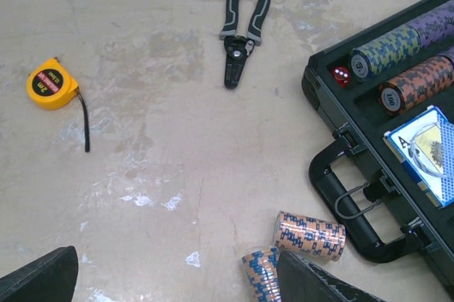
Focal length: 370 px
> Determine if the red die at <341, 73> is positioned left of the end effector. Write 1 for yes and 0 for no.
0
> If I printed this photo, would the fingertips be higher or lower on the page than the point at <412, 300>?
higher
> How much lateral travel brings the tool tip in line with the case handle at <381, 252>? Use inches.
8.0 right
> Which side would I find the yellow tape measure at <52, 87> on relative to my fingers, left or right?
left
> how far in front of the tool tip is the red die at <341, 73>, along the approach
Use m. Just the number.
0.303
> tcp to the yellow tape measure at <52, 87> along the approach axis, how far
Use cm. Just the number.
32.7
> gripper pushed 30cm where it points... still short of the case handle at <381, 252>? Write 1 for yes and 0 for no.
0
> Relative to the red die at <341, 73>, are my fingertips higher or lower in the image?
lower
